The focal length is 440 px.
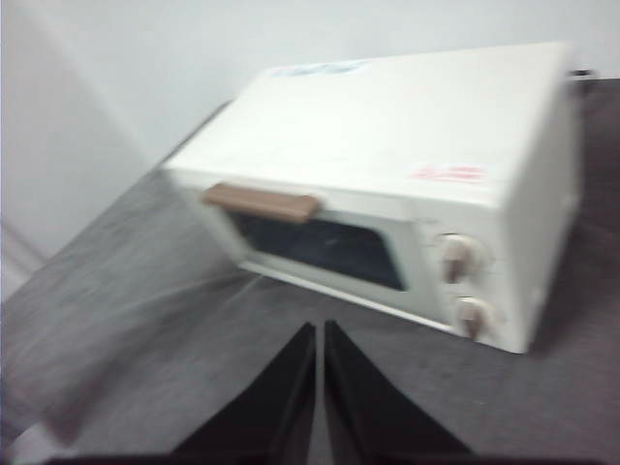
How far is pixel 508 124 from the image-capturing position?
31.6 cm

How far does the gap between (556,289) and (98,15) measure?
119.7cm

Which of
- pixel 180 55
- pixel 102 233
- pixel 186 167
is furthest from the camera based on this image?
pixel 180 55

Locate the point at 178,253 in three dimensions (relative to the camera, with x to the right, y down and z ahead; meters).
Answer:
(-0.227, 0.036, 0.714)

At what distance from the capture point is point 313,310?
0.526m

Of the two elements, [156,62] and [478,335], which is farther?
[156,62]

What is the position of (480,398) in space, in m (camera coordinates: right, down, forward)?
(0.144, 0.148, 0.389)

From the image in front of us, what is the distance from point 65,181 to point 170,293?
3.478 ft

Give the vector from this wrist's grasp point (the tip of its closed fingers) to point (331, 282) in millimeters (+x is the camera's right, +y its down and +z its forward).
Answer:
(15, 28, 367)

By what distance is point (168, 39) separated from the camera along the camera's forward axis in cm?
103.7

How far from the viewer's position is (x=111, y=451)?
48.6 centimetres

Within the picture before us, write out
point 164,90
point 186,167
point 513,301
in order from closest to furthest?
point 513,301
point 186,167
point 164,90

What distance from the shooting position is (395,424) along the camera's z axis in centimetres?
7.3

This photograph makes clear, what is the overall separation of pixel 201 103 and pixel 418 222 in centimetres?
99.1

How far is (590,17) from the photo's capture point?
588 mm

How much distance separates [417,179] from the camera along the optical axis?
0.309m

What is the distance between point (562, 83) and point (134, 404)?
55.1 centimetres

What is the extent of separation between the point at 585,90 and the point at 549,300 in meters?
0.380

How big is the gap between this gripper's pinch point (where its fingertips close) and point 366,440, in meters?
0.054

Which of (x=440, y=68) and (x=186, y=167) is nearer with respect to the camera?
(x=440, y=68)

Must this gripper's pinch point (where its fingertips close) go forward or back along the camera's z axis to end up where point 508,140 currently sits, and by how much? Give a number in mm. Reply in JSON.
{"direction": "forward", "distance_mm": 180}

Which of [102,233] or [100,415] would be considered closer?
[100,415]

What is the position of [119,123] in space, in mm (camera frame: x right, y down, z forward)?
(-675, -367, 1495)

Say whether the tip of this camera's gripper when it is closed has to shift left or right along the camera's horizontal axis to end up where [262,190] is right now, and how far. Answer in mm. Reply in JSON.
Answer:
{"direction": "left", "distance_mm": 52}

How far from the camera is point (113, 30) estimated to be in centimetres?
111.6

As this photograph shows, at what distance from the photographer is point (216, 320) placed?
57.4 cm

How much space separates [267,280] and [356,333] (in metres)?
0.163
